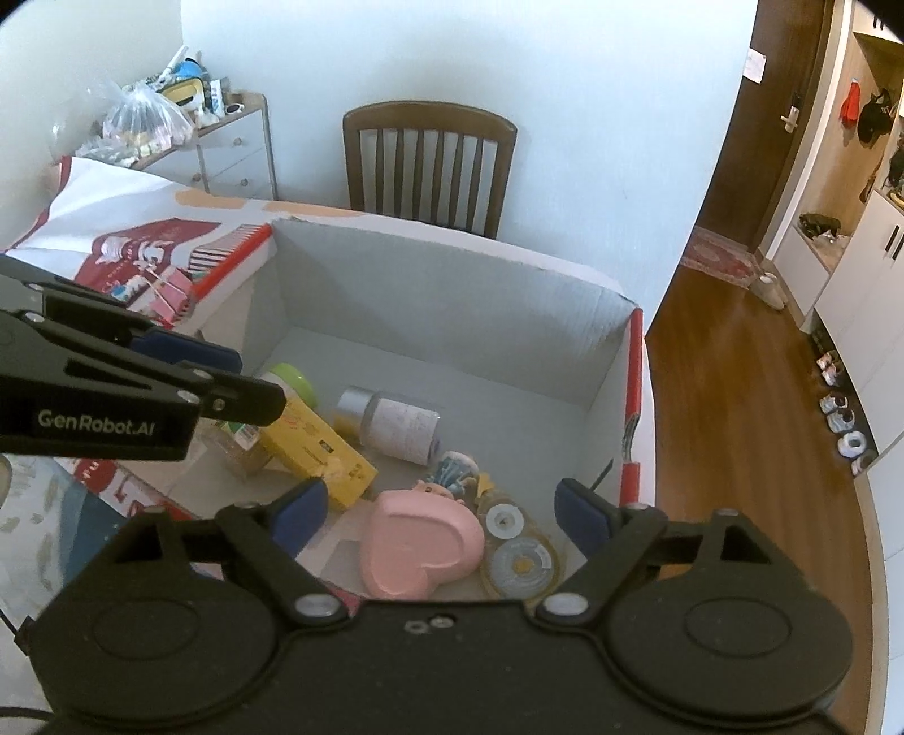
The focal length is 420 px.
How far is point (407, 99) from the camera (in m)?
0.920
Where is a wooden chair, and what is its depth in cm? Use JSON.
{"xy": [429, 164], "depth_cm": 104.2}
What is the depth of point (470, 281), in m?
0.281
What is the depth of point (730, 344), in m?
1.597
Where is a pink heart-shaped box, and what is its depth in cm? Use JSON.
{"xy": [423, 543], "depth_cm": 21.0}
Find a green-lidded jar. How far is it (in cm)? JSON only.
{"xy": [294, 384], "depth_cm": 28.0}
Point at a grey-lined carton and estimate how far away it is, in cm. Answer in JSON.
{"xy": [452, 293], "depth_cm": 29.2}
